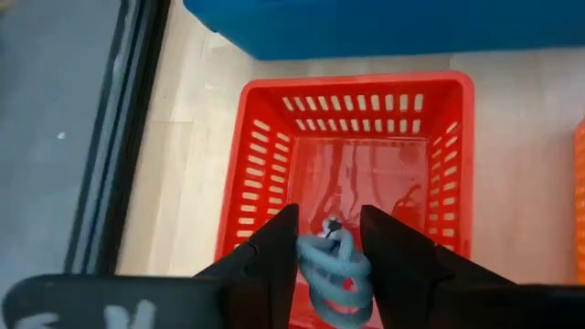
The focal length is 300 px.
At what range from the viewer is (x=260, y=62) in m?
0.233

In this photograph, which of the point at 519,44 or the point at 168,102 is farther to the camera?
the point at 168,102

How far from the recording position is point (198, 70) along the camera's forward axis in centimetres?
25.2

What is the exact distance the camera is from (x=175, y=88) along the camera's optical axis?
0.257 meters

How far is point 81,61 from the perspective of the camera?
13.12 inches

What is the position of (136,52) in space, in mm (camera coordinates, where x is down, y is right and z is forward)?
(-103, -142, 263)

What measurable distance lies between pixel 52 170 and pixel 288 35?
0.300 metres

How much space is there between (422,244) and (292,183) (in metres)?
0.132

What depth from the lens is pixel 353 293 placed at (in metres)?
0.083

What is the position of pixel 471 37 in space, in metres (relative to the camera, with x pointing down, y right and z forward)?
(-0.073, 0.099, 0.165)

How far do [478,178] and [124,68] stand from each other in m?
0.288

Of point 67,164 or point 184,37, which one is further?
point 67,164

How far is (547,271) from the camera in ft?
0.489

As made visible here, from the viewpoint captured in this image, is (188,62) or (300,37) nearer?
(300,37)

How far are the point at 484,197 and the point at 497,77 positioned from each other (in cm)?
7.3

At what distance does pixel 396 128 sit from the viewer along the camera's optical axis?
174 millimetres

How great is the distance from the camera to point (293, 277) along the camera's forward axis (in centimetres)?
8.9
